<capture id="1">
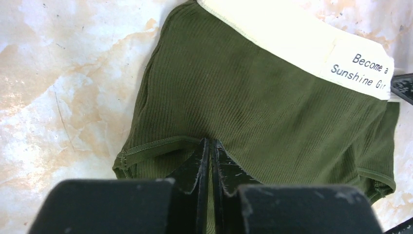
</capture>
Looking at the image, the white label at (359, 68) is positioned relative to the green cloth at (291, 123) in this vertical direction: up.
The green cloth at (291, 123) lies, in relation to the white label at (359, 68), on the left side of it in the image.
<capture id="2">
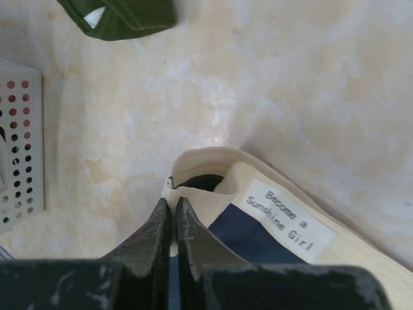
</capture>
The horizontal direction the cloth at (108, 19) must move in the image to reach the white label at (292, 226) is right.
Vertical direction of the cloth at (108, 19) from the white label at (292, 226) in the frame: up
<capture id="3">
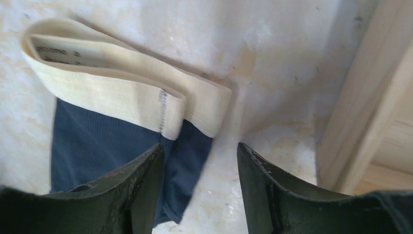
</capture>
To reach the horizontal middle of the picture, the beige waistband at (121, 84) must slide right.
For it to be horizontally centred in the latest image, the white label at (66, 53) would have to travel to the right.
